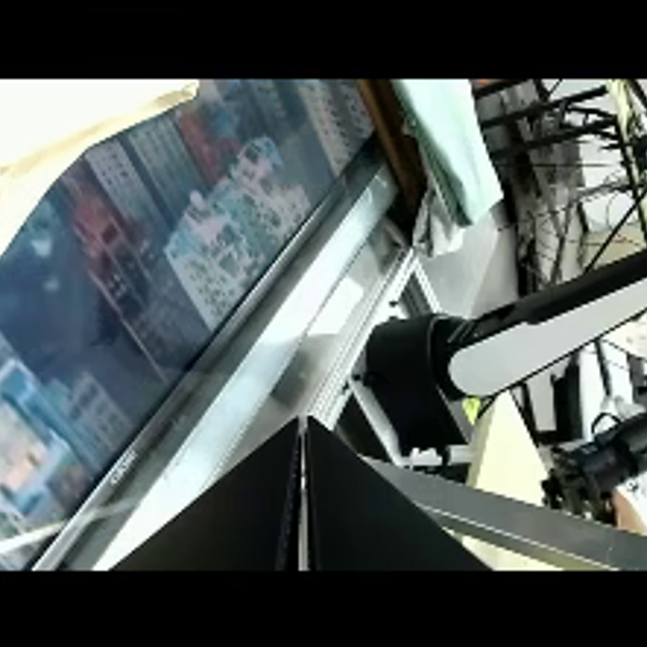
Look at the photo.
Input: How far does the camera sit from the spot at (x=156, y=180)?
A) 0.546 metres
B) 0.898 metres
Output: A) 0.546 metres
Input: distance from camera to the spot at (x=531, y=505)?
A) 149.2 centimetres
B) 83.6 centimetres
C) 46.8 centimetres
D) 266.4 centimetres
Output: C) 46.8 centimetres
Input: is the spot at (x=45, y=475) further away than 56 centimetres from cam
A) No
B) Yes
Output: A) No
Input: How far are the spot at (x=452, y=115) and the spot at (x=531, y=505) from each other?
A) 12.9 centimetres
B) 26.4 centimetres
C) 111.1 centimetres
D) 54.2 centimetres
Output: D) 54.2 centimetres
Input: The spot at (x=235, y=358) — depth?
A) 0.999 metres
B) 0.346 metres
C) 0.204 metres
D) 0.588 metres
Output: D) 0.588 metres
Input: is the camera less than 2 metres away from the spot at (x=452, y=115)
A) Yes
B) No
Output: A) Yes
